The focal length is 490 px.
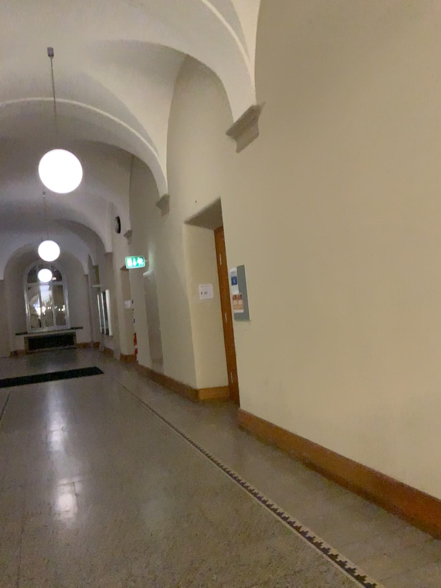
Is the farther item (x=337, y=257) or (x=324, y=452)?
(x=324, y=452)

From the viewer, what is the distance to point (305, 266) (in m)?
4.02

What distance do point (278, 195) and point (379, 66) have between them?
1.52 m

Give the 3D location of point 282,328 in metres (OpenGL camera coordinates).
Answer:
(0.58, -0.38, -4.48)

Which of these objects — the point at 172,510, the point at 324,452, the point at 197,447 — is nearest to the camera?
the point at 172,510

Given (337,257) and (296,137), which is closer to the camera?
(337,257)

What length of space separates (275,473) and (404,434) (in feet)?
4.52

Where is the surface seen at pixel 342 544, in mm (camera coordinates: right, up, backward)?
(707, -1480, -2809)

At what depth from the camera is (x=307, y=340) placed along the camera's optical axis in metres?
4.07

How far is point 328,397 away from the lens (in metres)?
3.83

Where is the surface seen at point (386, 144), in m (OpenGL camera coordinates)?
(1.02, 0.88, -2.99)

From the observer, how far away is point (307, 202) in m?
3.89

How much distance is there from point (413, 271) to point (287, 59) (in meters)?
2.20

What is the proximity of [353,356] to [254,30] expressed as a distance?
123 inches

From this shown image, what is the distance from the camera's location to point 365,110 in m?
3.14

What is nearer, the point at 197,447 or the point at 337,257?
the point at 337,257

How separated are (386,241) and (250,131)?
2207 mm

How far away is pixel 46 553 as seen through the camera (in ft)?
9.98

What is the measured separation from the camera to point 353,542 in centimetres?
282

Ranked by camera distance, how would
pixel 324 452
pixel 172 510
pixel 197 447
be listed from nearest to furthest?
pixel 172 510 → pixel 324 452 → pixel 197 447

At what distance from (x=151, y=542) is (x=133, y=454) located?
182 centimetres

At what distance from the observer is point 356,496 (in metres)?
3.43

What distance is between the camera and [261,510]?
11.1 ft
